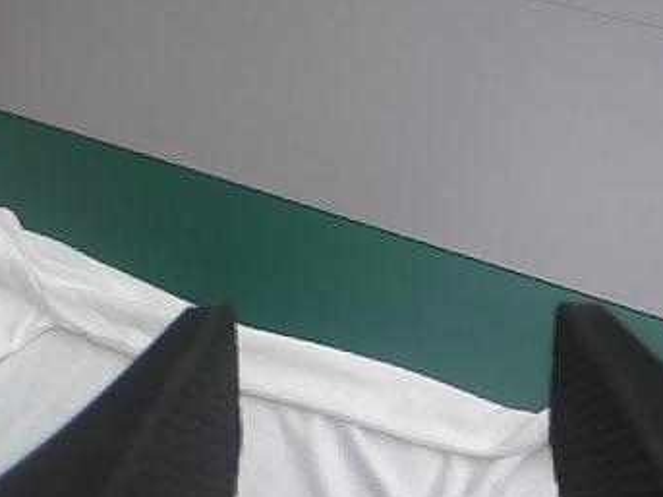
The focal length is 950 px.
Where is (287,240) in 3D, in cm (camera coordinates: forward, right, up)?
(80.2, -3.7, 0.7)

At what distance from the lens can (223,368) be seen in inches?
4.44

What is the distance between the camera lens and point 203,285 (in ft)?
2.523

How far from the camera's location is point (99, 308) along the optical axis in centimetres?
73.7

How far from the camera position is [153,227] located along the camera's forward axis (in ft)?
2.654

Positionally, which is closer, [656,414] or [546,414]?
[656,414]

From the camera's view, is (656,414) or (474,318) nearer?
(656,414)

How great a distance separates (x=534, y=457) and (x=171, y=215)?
35.3 centimetres

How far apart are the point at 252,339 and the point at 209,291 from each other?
0.208 feet

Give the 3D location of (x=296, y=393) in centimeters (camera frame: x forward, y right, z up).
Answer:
(69.7, -2.4, -10.1)

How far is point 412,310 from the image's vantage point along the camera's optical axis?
75.5 cm

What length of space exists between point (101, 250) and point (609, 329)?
0.717 meters

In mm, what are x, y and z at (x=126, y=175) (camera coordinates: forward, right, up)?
(851, -180, 65)

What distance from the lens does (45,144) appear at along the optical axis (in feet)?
2.872

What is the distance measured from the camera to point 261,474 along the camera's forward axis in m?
0.659

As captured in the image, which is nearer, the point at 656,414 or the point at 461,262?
the point at 656,414

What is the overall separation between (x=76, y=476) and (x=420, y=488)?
1.947ft

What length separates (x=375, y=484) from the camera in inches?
25.75

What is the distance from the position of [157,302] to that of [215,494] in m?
0.641

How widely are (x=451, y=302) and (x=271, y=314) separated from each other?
0.141 meters

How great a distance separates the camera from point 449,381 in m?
0.712
